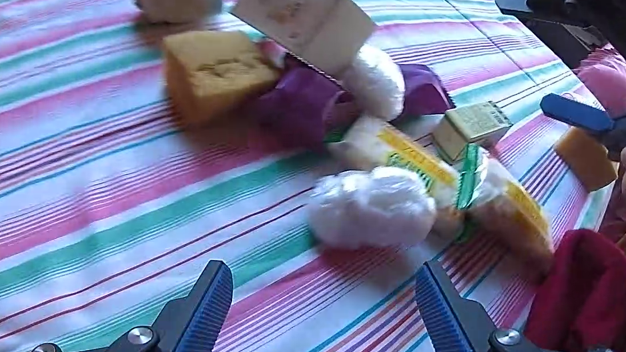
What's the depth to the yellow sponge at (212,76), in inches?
7.7
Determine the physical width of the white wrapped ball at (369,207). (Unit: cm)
4.0
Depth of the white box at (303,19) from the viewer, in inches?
8.3
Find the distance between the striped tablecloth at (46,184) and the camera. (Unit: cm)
15.2
